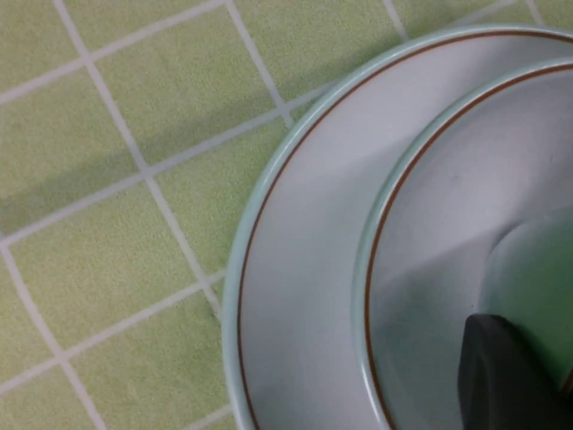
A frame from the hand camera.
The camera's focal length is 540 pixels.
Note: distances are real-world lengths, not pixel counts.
The distance of the point at (20, 301) from the point at (49, 320) is about 0.010 meters.
Looking through the camera, the point at (463, 72) is about 0.162 meters away.
The depth of the point at (464, 181) is 0.158 meters.
As the crow flies, the point at (142, 228) to the point at (464, 181) is 0.097 meters.
Looking through the camera, the point at (142, 228) is about 0.163 meters away.
The point at (20, 301) has a depth from the camera of 0.159 meters.
